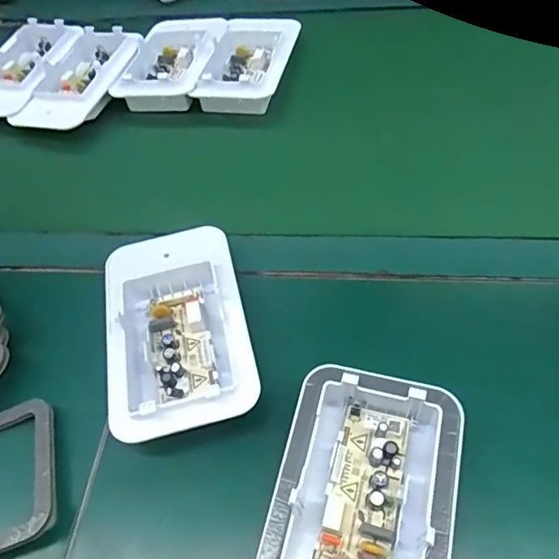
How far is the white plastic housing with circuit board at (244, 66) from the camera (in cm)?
60.6
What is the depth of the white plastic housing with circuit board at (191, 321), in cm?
38.5
